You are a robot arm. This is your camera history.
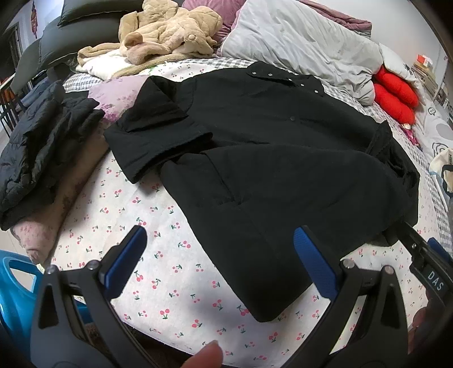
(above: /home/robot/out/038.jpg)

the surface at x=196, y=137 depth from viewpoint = 24.8 cm
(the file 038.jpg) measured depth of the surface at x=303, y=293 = 16.0 cm
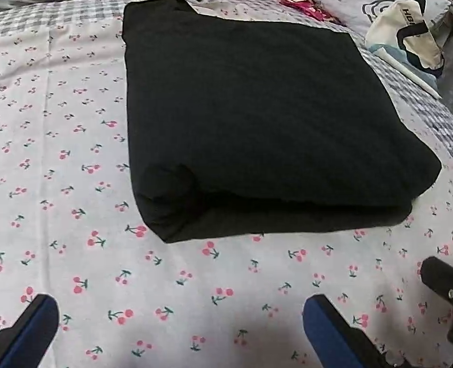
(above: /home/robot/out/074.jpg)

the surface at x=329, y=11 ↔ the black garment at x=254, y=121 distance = 84.6 cm
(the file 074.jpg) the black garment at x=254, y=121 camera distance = 22.2 cm
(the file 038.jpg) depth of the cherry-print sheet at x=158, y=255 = 18.5 cm
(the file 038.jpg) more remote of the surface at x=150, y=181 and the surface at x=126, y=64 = The surface at x=126, y=64
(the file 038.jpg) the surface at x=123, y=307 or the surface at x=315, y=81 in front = The surface at x=123, y=307
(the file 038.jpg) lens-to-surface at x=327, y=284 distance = 6.2 cm
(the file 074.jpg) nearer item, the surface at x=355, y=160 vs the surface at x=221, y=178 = The surface at x=221, y=178
